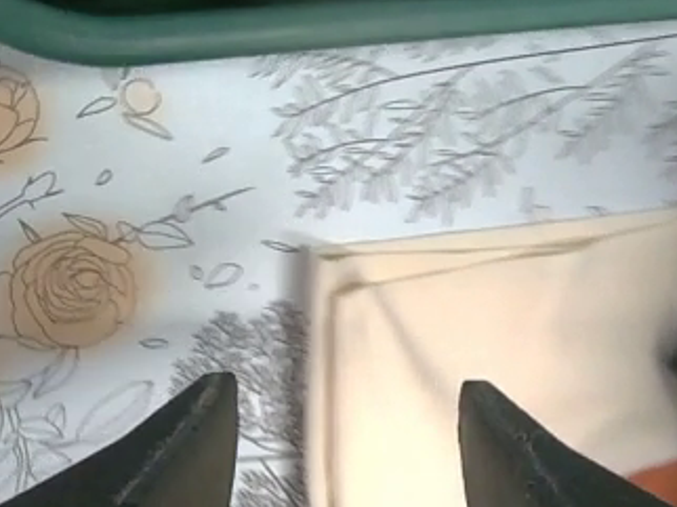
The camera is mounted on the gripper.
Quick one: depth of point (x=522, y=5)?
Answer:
about 11.3 centimeters
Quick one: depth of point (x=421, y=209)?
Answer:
about 21.1 centimeters
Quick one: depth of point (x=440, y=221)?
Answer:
about 21.4 centimeters
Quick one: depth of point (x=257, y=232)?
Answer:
about 19.5 centimeters
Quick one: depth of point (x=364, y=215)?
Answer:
about 20.5 centimeters
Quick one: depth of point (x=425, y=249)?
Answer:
about 21.4 centimeters
